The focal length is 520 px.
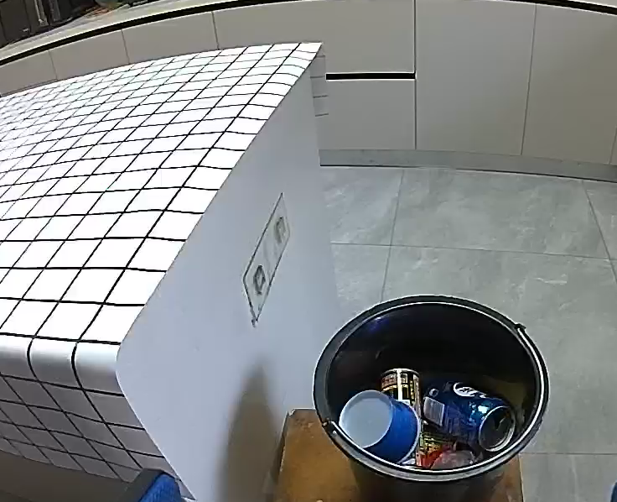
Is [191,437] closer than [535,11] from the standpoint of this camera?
Yes

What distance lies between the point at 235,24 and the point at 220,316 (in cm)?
171.2

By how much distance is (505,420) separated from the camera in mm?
509

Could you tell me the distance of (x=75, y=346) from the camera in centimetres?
32.8

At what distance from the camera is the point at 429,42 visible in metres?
1.778

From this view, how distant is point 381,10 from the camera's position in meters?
1.746

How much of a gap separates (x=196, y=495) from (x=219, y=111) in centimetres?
44.3

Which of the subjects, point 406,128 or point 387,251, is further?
point 406,128

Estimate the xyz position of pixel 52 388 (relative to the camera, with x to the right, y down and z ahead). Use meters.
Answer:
(-0.195, 0.094, 0.342)

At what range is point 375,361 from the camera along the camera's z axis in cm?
61.3

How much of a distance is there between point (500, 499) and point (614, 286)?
1157mm

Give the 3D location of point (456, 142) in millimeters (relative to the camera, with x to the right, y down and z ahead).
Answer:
(591, -457, 2021)

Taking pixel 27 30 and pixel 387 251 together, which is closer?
pixel 387 251

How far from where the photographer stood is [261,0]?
183.1 cm

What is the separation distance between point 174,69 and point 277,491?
69.0 centimetres

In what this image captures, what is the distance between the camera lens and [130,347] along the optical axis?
332 millimetres

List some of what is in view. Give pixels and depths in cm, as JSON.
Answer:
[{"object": "blue cup", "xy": [381, 423], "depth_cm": 52.3}, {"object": "bucket", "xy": [432, 419], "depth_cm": 56.4}]

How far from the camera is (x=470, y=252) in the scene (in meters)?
1.687
